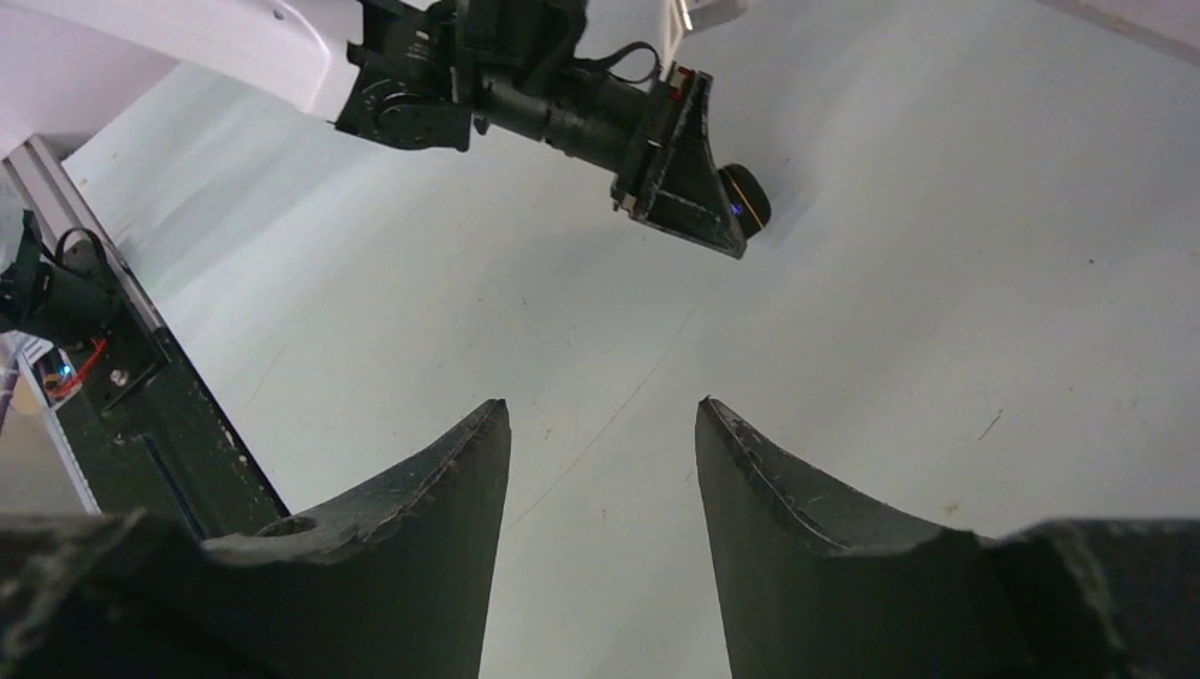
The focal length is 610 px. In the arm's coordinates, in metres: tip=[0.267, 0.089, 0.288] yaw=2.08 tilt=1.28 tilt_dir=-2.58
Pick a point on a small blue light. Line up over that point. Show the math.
Small blue light: at (736, 211)
Where the gripper would land: (681, 527)
Gap right in the picture ≈ 0.051 m
Gap up in the picture ≈ 0.205 m
Picture right, in the arm's axes = (cos(yaw), sin(yaw)) = (cos(2.08), sin(2.08)) = (-0.487, 0.873)
Picture up, in the arm's axes = (-sin(yaw), cos(yaw)) = (-0.873, -0.487)
Move = gap right × picture right + gap up × picture up = 0.051 × (-0.487, 0.873) + 0.205 × (-0.873, -0.487) = (-0.204, -0.055) m
New position = tip + move = (0.267, 0.089) + (-0.204, -0.055) = (0.063, 0.034) m
Length of the move = √((-0.204)² + (-0.055)²) = 0.211 m
Lined up already (within 0.02 m)? 0.211 ≥ 0.02, so no
